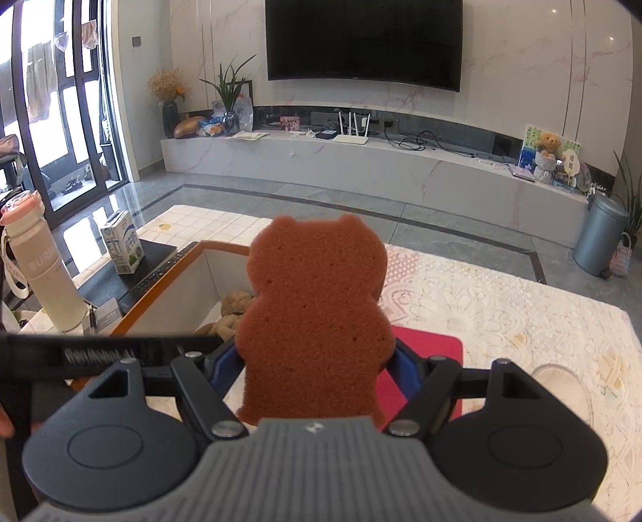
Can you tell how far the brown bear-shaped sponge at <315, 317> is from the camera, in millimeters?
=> 116 mm
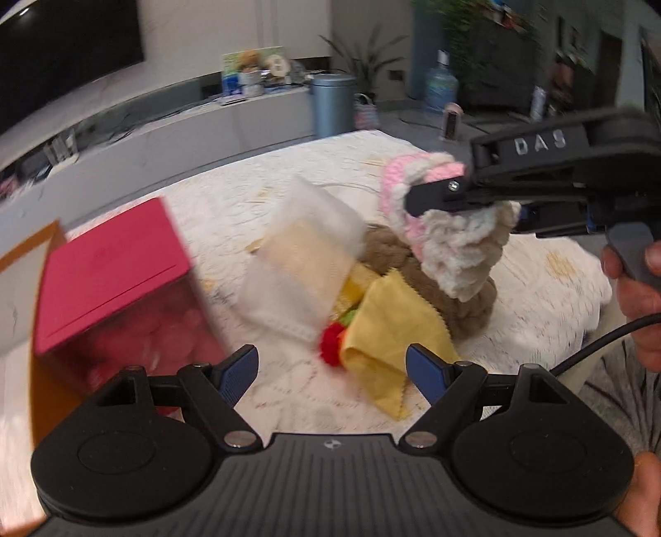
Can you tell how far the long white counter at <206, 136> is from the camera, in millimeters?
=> 1426 mm
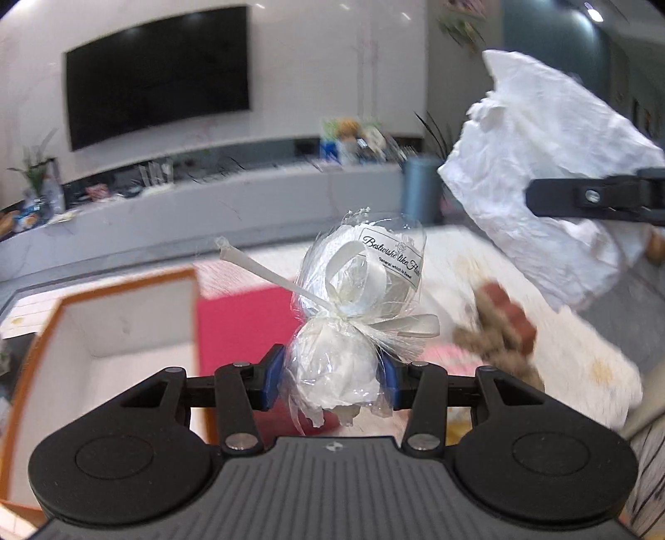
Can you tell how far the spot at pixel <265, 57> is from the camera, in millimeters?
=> 1450 mm
